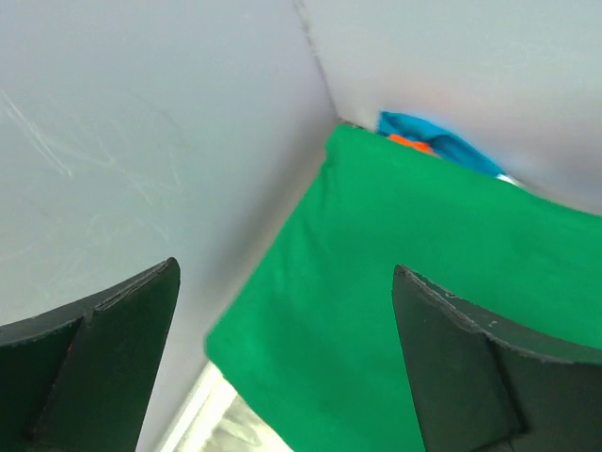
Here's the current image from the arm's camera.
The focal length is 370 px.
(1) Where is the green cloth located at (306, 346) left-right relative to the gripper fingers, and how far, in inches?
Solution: 0.4 inches right.
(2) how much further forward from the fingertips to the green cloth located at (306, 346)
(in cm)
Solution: About 1.6 centimetres.
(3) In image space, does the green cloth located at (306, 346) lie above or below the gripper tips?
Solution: Below.
